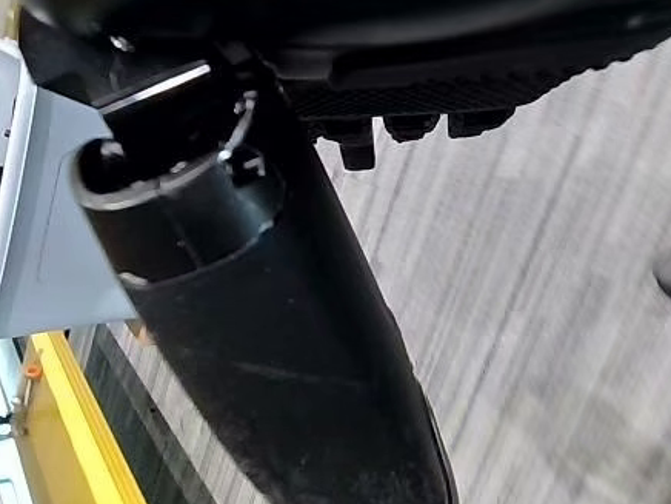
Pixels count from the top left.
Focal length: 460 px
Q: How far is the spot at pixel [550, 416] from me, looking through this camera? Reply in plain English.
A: The camera is 24.4 inches from the spot at pixel [550, 416].
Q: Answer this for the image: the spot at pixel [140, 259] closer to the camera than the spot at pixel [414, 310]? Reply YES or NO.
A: YES
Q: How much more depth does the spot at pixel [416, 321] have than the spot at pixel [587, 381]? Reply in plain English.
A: About 7.1 inches.
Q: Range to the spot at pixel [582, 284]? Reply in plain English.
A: Roughly 23.5 inches.
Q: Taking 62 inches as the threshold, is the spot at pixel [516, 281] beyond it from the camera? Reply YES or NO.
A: NO
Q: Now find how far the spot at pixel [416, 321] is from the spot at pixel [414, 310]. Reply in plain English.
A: ~0.7 inches
